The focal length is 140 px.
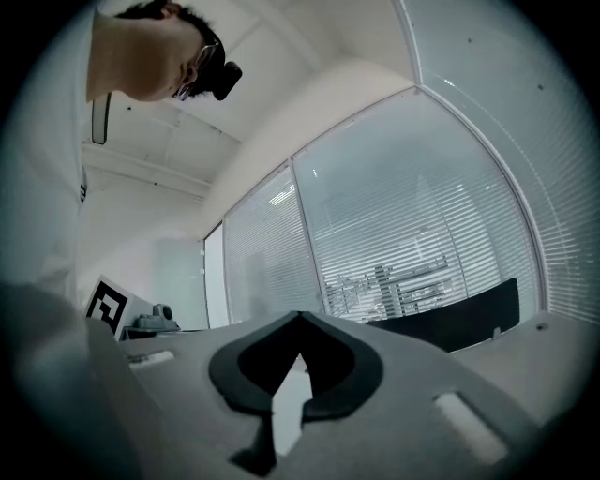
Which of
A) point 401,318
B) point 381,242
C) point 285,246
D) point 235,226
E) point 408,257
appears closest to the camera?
point 401,318

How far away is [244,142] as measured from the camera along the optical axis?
1789 millimetres

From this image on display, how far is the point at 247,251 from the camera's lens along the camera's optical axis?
1289 millimetres

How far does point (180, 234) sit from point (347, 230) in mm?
2460

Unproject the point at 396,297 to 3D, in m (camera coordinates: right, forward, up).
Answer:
(0.459, 0.578, -0.285)

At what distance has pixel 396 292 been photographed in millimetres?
583

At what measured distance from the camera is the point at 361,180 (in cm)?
76.3

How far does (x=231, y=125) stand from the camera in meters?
1.627

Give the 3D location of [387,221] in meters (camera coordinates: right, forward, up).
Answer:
(0.442, 0.653, 0.086)

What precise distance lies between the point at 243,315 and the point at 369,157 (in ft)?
5.354

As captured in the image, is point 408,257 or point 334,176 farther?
point 334,176

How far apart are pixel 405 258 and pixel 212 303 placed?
217.4 centimetres

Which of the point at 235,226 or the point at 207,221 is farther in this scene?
the point at 207,221

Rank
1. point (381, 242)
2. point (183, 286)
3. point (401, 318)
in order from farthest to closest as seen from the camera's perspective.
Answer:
point (183, 286) → point (381, 242) → point (401, 318)

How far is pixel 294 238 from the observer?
0.987 metres

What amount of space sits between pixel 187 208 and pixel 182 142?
3.663ft

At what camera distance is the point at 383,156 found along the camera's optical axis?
0.690 m

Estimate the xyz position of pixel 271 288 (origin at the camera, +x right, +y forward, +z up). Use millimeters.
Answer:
(-226, 1044, -384)

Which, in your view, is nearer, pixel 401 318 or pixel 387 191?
pixel 401 318

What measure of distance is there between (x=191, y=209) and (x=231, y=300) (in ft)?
6.110

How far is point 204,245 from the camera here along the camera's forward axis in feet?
6.825

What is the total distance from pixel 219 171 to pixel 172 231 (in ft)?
4.233

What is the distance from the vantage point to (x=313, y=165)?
3.247 ft
